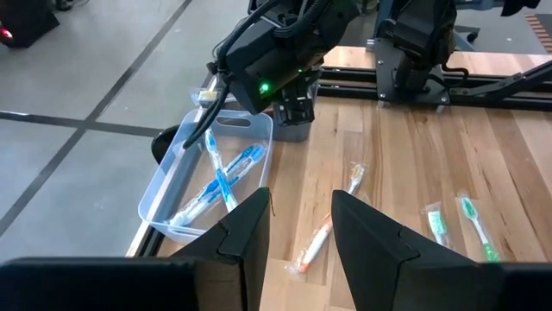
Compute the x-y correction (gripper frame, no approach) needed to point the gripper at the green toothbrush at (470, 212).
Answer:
Right by 25.8 cm, down by 14.8 cm
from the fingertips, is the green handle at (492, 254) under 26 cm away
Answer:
No
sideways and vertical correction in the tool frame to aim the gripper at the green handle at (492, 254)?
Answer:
Right by 26.1 cm, down by 17.9 cm
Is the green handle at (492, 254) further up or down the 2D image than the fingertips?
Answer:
Down
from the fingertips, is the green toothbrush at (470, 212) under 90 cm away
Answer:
Yes
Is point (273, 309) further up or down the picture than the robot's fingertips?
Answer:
Down
